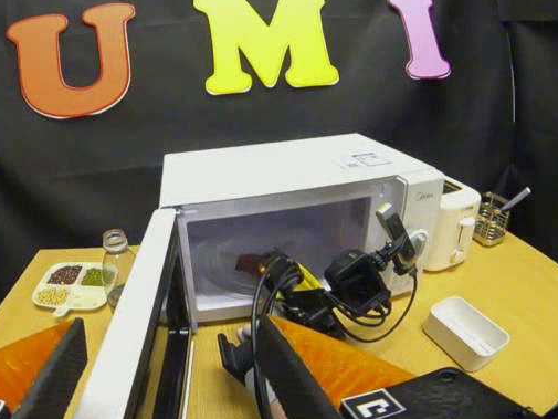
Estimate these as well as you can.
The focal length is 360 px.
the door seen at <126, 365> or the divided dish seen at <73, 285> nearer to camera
The door
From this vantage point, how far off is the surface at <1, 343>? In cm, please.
Around 38.5cm
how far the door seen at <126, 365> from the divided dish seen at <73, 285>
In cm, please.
Around 46.5cm
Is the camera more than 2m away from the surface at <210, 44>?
Nope
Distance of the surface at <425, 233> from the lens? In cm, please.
Around 49.9cm
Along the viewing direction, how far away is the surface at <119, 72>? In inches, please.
Around 25.9in
